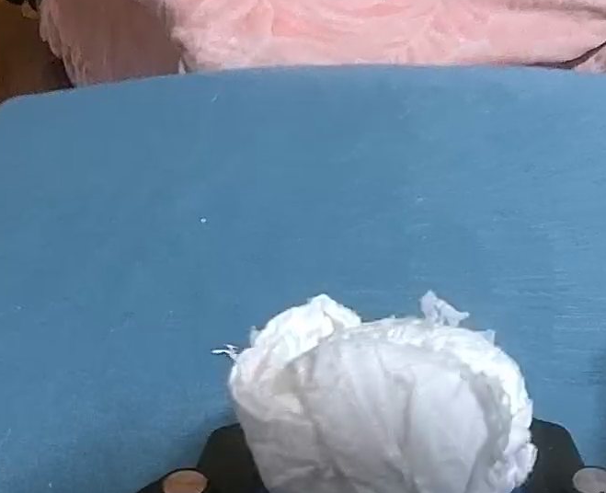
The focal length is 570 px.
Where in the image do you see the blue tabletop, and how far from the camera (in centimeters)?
(294, 203), 29.2 centimeters

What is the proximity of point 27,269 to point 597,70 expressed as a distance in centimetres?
73.3

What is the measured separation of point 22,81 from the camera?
65.13 inches

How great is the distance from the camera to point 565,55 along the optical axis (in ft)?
1.891

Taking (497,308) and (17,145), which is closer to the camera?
(497,308)

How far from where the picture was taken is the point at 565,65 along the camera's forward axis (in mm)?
593

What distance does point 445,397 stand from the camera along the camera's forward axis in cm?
7.7

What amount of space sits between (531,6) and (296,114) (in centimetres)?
38.5

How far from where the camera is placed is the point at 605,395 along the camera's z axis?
7.62 inches

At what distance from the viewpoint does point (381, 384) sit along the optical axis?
0.080 metres

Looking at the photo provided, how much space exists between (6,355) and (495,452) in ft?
0.773

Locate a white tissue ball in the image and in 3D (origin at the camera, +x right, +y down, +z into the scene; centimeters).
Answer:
[382,450], at (1.1, 3.0, 7.9)

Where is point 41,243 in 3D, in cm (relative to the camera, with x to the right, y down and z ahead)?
(-14.6, -0.1, 29.0)

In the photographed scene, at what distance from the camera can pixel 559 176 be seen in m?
0.288

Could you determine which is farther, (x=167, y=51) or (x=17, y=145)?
(x=167, y=51)

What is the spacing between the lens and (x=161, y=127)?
35.8cm

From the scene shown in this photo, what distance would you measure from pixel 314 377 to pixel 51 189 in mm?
293

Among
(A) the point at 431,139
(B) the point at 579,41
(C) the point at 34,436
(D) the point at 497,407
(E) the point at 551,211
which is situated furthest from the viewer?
(B) the point at 579,41

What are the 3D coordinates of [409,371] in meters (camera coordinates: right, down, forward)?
(0.015, 0.018, 0.080)
